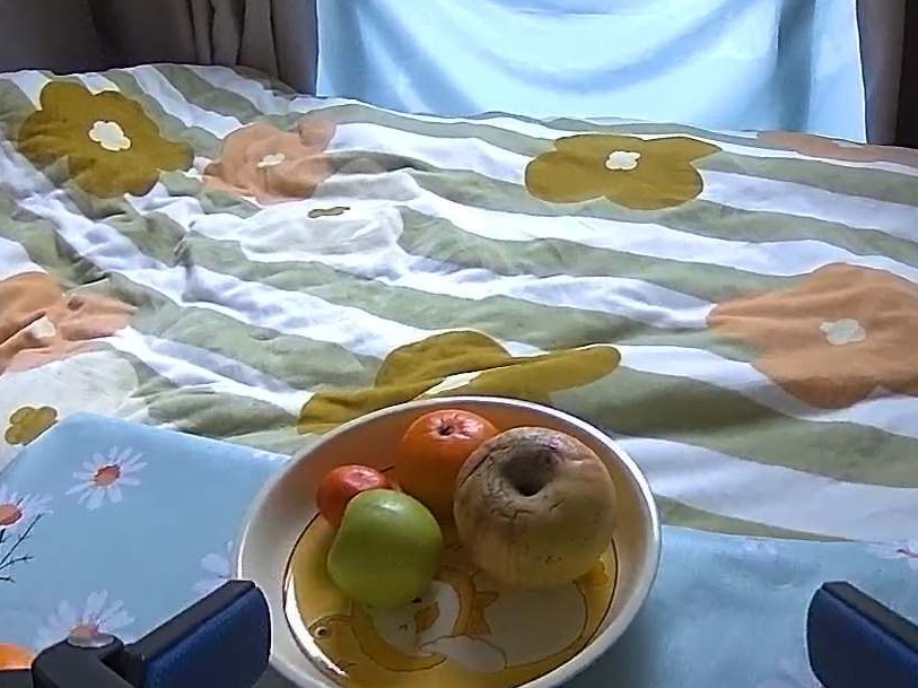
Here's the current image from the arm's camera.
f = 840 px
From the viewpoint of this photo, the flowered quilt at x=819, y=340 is 83.5 centimetres away.
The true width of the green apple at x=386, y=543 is 4.8 centimetres.
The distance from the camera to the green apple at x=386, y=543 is 36.1 centimetres.
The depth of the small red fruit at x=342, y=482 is 40.9 centimetres.
